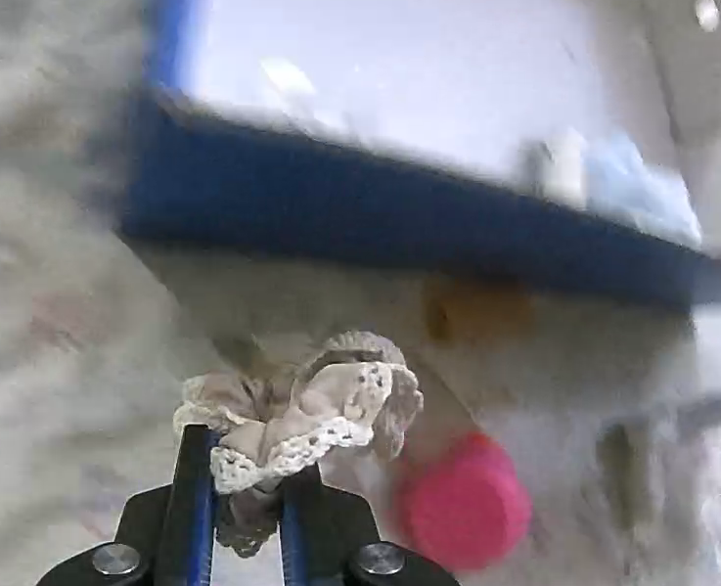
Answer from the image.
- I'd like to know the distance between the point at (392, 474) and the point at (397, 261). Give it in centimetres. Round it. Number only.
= 8
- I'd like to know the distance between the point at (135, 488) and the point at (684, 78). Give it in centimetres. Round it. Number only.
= 40
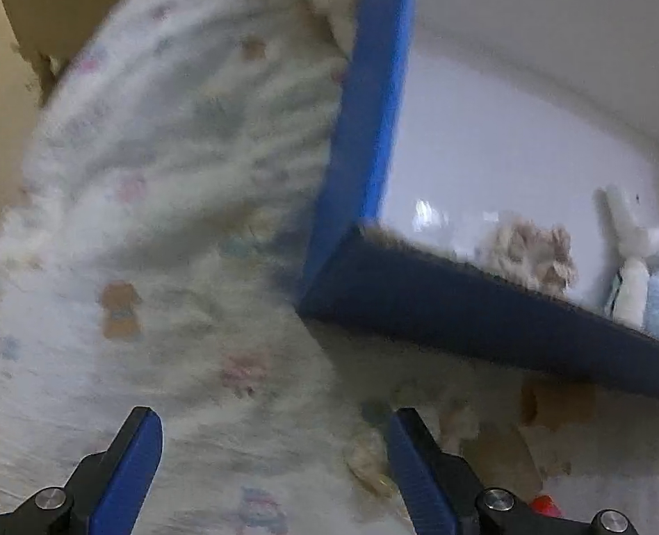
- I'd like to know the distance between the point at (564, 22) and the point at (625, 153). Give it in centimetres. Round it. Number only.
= 12
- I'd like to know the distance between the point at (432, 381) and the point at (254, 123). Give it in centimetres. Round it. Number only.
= 17
